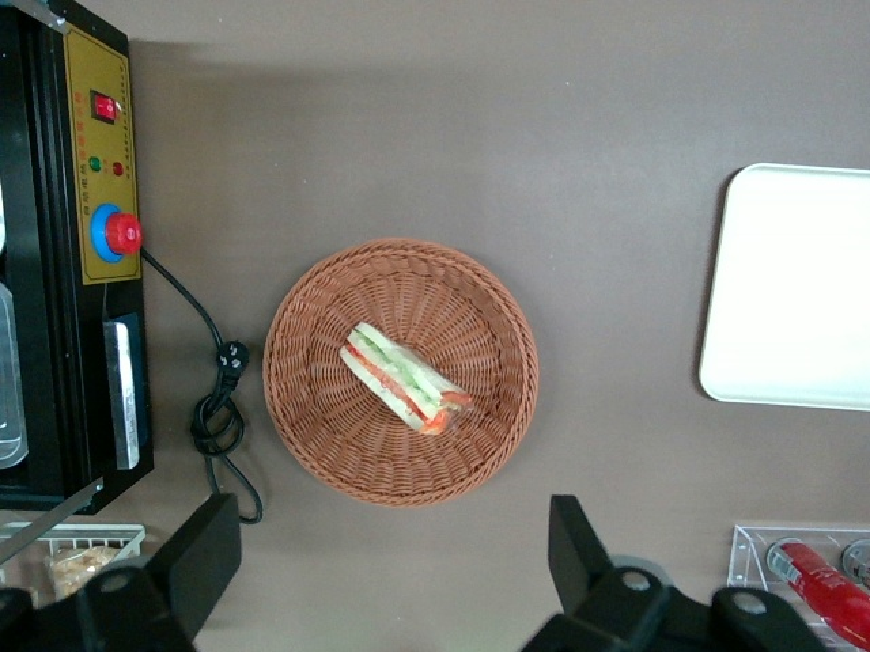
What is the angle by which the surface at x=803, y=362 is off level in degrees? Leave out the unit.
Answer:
0
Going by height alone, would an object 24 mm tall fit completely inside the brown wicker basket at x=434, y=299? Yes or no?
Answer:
Yes
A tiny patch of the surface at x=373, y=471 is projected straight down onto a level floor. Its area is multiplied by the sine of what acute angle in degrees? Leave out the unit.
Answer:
37
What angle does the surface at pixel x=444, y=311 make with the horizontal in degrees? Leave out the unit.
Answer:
0
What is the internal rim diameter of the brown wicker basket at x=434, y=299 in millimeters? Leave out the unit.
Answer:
275
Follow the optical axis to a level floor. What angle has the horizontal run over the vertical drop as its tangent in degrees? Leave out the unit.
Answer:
9
